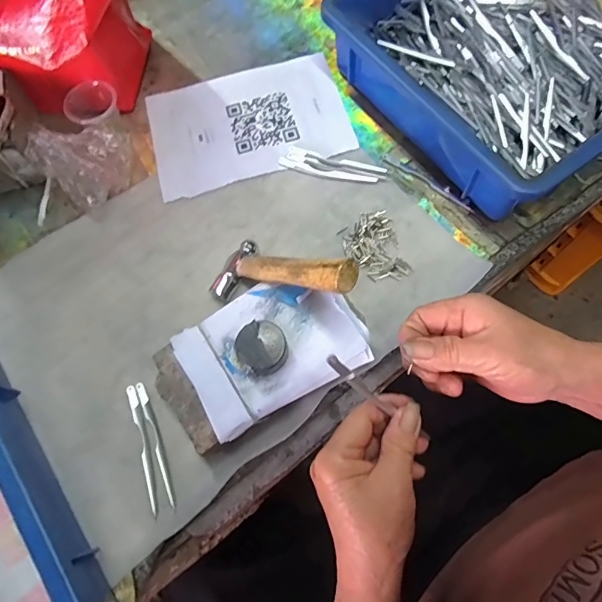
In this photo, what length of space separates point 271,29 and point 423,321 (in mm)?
420

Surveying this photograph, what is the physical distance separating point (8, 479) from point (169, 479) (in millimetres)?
109

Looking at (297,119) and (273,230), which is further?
(297,119)

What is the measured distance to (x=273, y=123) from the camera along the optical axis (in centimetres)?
46.6

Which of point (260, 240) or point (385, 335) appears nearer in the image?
point (385, 335)

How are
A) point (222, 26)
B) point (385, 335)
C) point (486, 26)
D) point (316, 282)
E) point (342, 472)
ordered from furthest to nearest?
point (222, 26)
point (486, 26)
point (385, 335)
point (316, 282)
point (342, 472)

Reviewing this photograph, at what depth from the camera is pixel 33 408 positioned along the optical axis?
370 mm

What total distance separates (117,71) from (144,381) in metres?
0.32

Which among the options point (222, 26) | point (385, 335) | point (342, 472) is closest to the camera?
point (342, 472)

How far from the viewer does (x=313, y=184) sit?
1.443ft

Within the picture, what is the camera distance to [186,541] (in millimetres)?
345

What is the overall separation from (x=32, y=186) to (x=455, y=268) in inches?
17.10

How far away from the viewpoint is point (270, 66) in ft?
1.61

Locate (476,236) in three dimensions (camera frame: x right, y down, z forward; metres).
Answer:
(0.167, -0.061, 0.412)

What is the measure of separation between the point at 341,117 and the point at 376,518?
0.39 m

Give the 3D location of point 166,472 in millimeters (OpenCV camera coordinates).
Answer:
(-108, 138, 347)

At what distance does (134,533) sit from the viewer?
330mm

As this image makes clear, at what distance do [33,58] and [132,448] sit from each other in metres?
0.38

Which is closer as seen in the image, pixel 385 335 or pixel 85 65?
pixel 385 335

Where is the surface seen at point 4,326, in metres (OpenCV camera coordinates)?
(-0.269, 0.023, 0.393)

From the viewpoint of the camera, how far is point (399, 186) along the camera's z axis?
1.432 feet

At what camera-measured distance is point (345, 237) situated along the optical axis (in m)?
0.42

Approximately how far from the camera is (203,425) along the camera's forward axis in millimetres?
325
